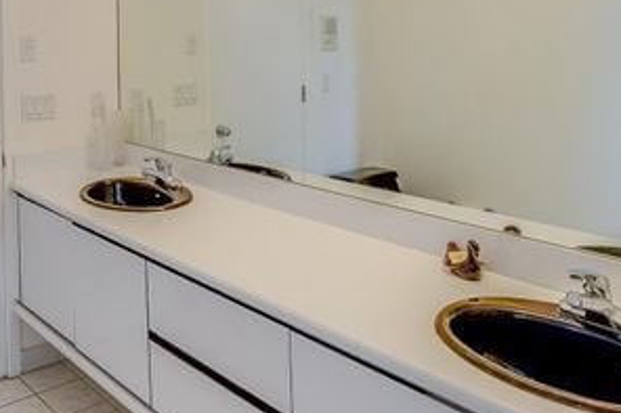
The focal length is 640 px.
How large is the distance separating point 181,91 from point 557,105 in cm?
157

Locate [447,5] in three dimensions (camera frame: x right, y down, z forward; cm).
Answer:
(38, -58, 183)

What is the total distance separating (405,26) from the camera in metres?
1.94

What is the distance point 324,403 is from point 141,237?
782 millimetres

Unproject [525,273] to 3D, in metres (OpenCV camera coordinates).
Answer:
(0.51, 0.15, 1.71)

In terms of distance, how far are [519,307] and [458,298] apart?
132 millimetres

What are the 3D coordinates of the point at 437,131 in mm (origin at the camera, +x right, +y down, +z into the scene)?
(358, -227, 1924)

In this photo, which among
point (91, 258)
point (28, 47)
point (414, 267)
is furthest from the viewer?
point (28, 47)

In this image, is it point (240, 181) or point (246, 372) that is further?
point (240, 181)

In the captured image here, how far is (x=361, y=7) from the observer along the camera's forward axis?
2026 mm

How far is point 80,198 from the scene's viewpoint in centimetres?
237

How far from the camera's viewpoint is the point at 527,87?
173 cm

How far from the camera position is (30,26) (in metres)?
2.55

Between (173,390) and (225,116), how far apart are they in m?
1.11

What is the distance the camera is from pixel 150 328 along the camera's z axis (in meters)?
1.95

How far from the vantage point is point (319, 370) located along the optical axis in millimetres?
1463

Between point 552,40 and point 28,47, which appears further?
point 28,47

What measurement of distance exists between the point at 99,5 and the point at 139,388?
174 centimetres

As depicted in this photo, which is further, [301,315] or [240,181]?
[240,181]

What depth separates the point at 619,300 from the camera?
157cm

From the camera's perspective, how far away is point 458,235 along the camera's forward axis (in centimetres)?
182

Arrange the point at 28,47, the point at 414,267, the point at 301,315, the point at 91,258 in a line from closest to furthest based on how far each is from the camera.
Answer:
the point at 301,315
the point at 414,267
the point at 91,258
the point at 28,47

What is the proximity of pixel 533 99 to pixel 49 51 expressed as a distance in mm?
1991
